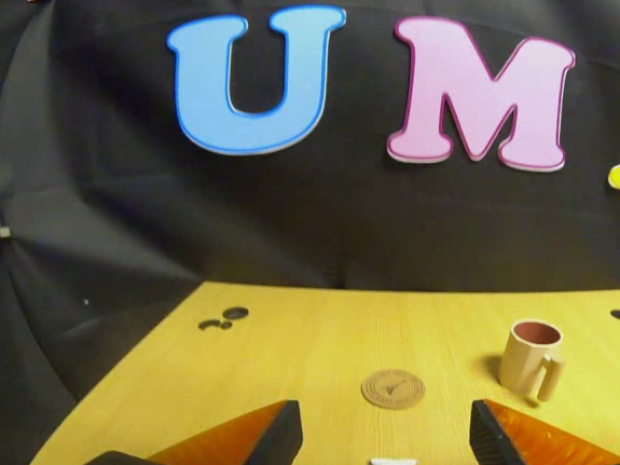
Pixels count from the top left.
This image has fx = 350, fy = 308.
[request] Please report the distance between the lens and the point at <190, 162>. Report lengths in inches. Leave out the unit.
[reply] 25.7
[request] From the camera, how far is the point at <183, 340>? Report lengths in inches. Leave out the unit.
[reply] 22.4
[request] When you look at this picture and think about how far things are from the camera, which would you say is nearer, the point at <295, 219> or the point at <264, 437>?
[reply] point at <264, 437>
[request] Report the depth value at the point at <472, 315>. Report lengths in inches. Leave out the unit.
[reply] 23.9
[request] How far into the scene is the point at <567, 361>, counting from the camera? Report lengths in inches. Leave out the unit.
[reply] 15.7
